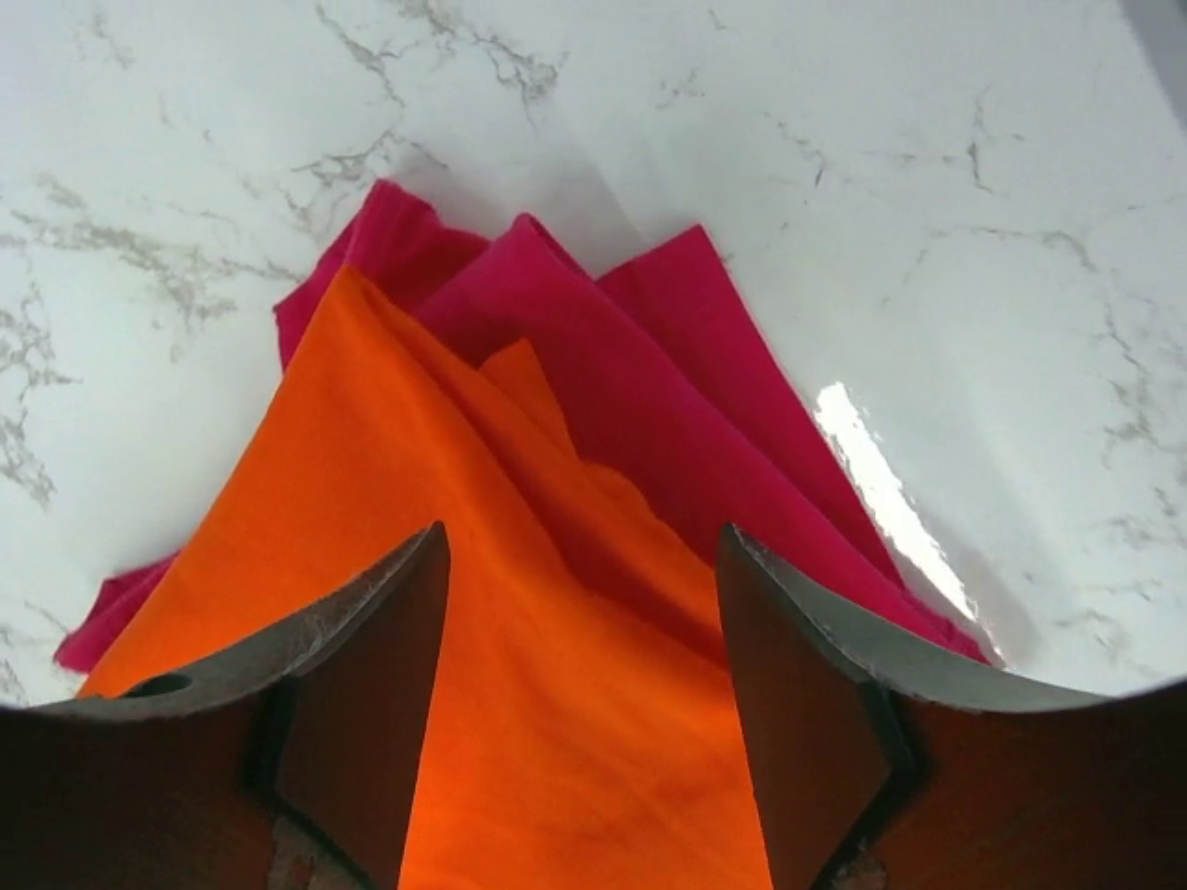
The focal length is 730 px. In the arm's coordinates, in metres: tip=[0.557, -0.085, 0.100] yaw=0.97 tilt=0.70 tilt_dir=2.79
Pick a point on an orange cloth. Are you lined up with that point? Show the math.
Orange cloth: pixel (583, 764)
Going straight down, the gripper lands at: (610, 503)
Gap right in the image ≈ -0.006 m
Gap up in the image ≈ -0.069 m
Image right, in the arm's axes = (cos(yaw), sin(yaw)) = (cos(0.97), sin(0.97)) = (0.565, 0.825)
Image up, in the arm's axes = (-sin(yaw), cos(yaw)) = (-0.825, 0.565)
Move = gap right * image right + gap up * image up = -0.006 * (0.565, 0.825) + (-0.069) * (-0.825, 0.565) = (0.054, -0.044) m
Target = tip + move = (0.557, -0.085) + (0.054, -0.044) = (0.611, -0.129) m
Length of the move = sqrt(0.054^2 + (-0.044)^2) = 0.070 m
Lined up (within 0.02 m)? 0.070 >= 0.02, so no
